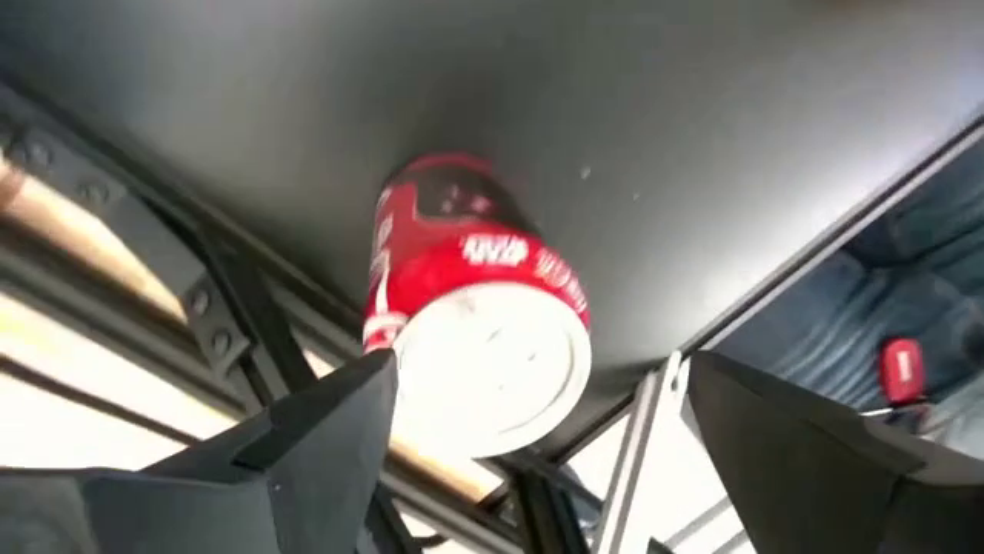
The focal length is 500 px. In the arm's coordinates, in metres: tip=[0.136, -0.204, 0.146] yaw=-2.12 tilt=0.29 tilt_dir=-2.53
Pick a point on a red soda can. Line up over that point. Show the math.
Red soda can: pixel (469, 300)
Where the gripper would land: (510, 313)
Error right in the image ≈ -0.011 m
Error up in the image ≈ 0.005 m
Image right, in the arm's axes = (cos(yaw), sin(yaw)) = (cos(-2.12), sin(-2.12)) = (-0.522, -0.853)
Image up, in the arm's axes = (-sin(yaw), cos(yaw)) = (0.853, -0.522)
Move = error right × image right + error up × image up = -0.011 × (-0.522, -0.853) + 0.005 × (0.853, -0.522) = (0.010, 0.007) m
Target = tip + move = (0.136, -0.204) + (0.010, 0.007) = (0.146, -0.197) m
Length of the move = √(0.010² + 0.007²) = 0.012 m
Already lined up (within 0.02 m)? 0.012 < 0.02, so yes
